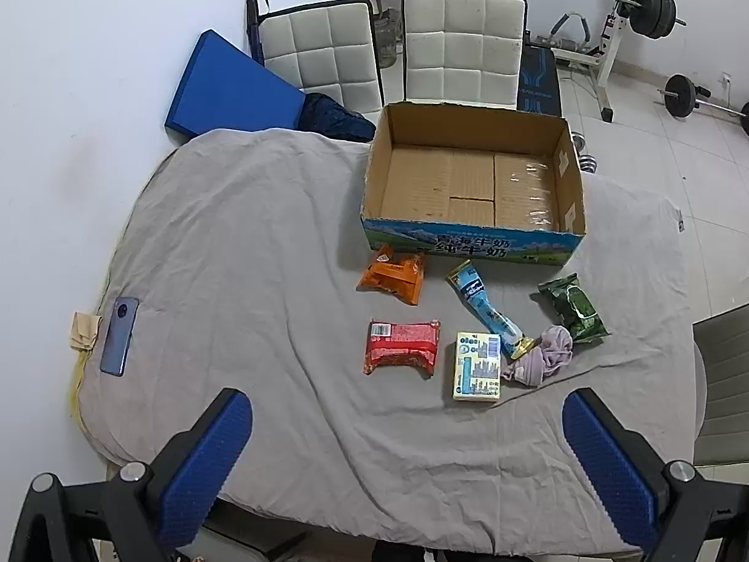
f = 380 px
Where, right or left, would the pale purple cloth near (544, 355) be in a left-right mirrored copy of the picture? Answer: left
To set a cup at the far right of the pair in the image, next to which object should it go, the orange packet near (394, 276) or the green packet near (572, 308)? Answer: the green packet
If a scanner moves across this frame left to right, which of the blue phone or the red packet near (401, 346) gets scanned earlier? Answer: the blue phone
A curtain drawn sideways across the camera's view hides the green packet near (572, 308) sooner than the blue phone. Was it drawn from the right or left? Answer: right
